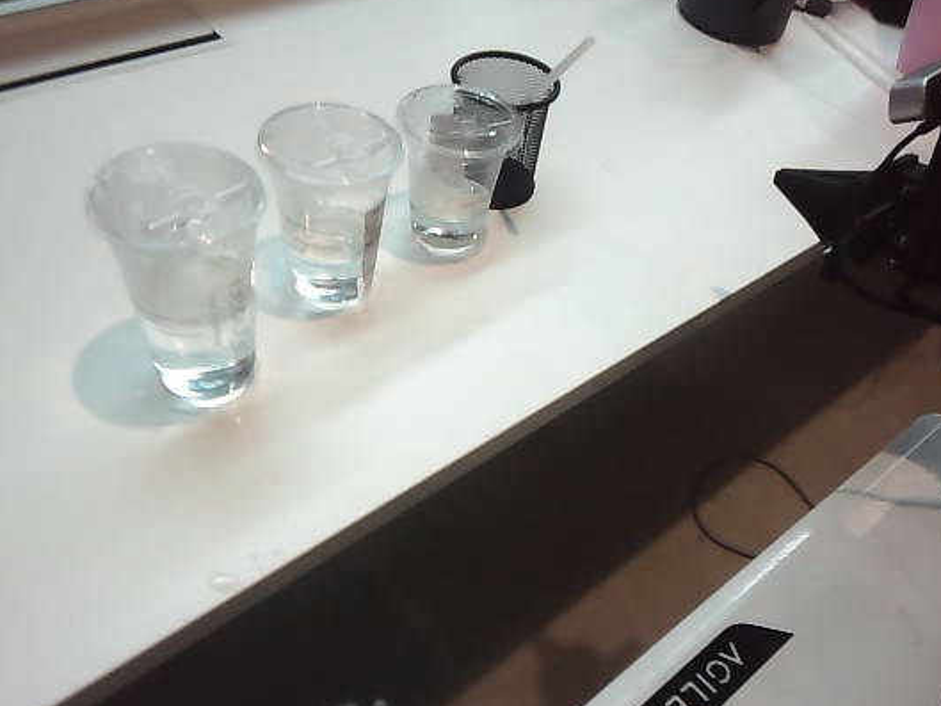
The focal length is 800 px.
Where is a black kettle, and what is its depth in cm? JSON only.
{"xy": [739, 15], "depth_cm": 96.0}
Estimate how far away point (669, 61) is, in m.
0.939
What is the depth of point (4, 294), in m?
0.588
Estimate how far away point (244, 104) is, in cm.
78.0
